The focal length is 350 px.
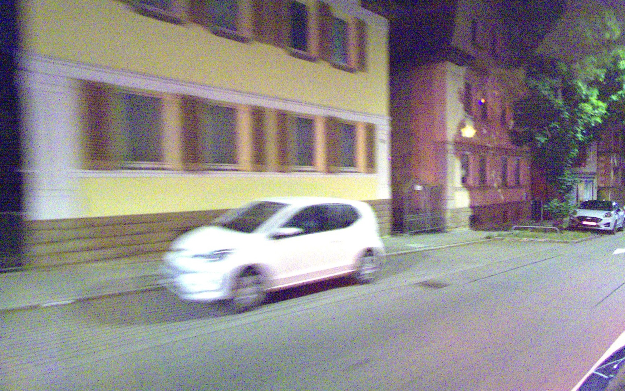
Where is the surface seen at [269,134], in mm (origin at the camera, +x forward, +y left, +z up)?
(9023, 1078, 1485)

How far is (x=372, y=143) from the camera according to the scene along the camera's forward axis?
1140cm

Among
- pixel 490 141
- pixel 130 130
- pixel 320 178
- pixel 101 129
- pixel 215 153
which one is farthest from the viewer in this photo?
pixel 490 141

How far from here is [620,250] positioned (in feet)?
34.2

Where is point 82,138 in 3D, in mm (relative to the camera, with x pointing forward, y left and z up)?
(6442, 4118, 985)

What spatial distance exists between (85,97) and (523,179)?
67.3ft

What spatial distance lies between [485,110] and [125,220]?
15846mm

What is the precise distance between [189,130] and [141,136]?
0.99 metres

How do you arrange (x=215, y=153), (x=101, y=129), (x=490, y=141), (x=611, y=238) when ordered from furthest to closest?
(x=490, y=141) → (x=611, y=238) → (x=215, y=153) → (x=101, y=129)

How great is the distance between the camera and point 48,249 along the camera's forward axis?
6161mm

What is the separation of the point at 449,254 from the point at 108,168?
26.7ft

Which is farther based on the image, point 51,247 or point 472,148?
point 472,148

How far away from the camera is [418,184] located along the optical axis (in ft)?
43.7

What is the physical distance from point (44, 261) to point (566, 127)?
17145 mm

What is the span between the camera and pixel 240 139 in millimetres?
8601

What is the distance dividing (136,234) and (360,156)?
685 cm

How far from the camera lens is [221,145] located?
8674mm

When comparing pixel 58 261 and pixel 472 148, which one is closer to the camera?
pixel 58 261

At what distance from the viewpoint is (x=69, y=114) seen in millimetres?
6370

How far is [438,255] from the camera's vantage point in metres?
9.12

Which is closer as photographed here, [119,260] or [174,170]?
[119,260]

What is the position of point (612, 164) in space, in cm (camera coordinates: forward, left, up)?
(3291, -2828, 278)

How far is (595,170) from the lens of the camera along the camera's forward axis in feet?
92.5
